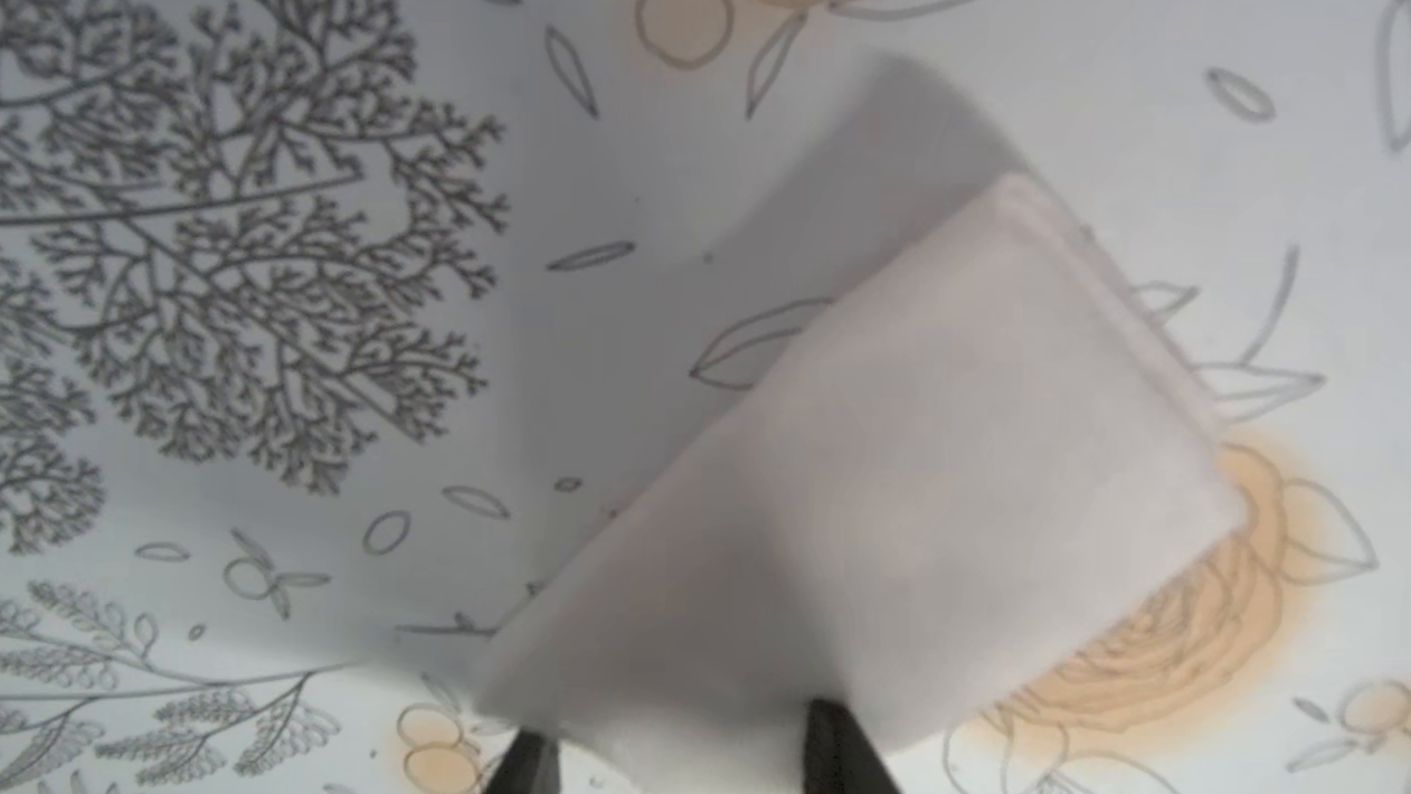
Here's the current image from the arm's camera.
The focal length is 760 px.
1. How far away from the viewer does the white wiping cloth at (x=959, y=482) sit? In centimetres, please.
8.2 cm
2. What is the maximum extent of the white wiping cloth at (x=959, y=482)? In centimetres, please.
8.3 cm
